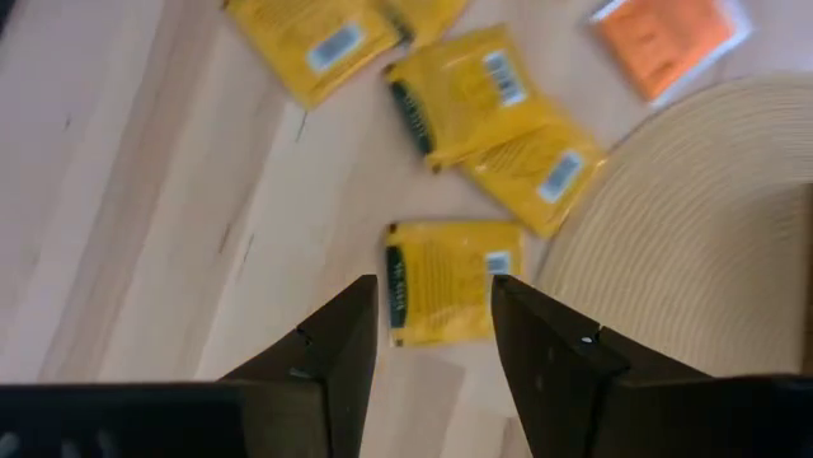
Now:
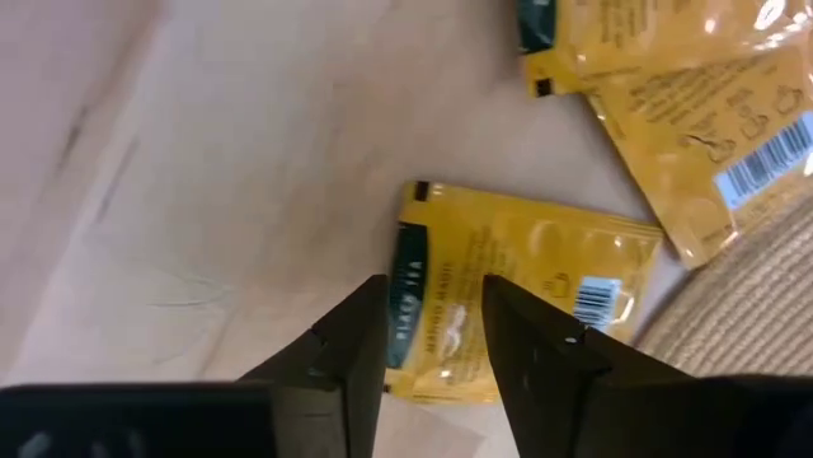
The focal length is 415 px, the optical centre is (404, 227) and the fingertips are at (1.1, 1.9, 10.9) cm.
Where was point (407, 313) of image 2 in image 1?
[401, 293]
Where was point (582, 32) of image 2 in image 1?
[446, 140]
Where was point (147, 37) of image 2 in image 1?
[257, 187]
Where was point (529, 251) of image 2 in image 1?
[455, 247]
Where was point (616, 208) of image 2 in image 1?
[494, 216]
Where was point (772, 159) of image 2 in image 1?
[562, 175]
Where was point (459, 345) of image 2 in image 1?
[434, 305]
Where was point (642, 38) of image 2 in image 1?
[475, 136]
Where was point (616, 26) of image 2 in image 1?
[461, 134]
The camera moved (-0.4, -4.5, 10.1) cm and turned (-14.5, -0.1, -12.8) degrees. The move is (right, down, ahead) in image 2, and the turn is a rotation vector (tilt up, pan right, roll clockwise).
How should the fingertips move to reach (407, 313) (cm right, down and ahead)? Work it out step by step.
Same point in image 1: (401, 293)
Lens distortion: small
Without the rotation = (401, 293) rotated by (14.5, 0.1, 12.8) degrees = (399, 186)
Shift in y = 186 - 313 = -127 px
Pixels from centre = 186 - 227 = -41 px
Depth = (focal length * move down - pixels from centre * move ahead) / shift = (415 * (-4.5) - (-41) * 10.1) / (-127) = (-1867.5 - (-414.1)) / (-127) = -1453.4 / (-127) = 11.4 cm
Right of the camera = (x - centre x) * depth / focal length = (407 - 404) * 11.4 / 415 = 0.1 cm
Down from the camera = (y - centre y) * depth / focal length = (313 - 227) * 11.4 / 415 = 2.4 cm
From the fingertips = (right, down, depth) - fingertips = (0.1, 2.4, 11.4) - (1.1, 1.9, 10.9) = (-1.0, 0.5, 0.5) cm
Between the fingers? yes
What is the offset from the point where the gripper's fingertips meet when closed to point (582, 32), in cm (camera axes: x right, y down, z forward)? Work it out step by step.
Same point in image 1: (446, 140)
Lens distortion: small
Without the rotation = (446, 140) rotated by (14.5, 0.1, 12.8) degrees = (483, 36)
Shift in x = 483 - 582 = -99 px
Pixels from centre = 483 - 404 = 79 px
Depth = (focal length * move right - pixels from centre * move ahead) / shift = (415 * (-0.4) - 79 * 10.1) / (-99) = (-166 - 797.9) / (-99) = -963.9 / (-99) = 9.7 cm
Right of the camera = (x - centre x) * depth / focal length = (582 - 404) * 9.7 / 415 = 4.2 cm
Down from the camera = (y - centre y) * depth / focal length = (32 - 227) * 9.7 / 415 = -4.6 cm
From the fingertips = (right, down, depth) - fingertips = (4.2, -4.6, 9.7) - (1.1, 1.9, 10.9) = (3.1, -6.5, -1.2) cm
Between the fingers? no
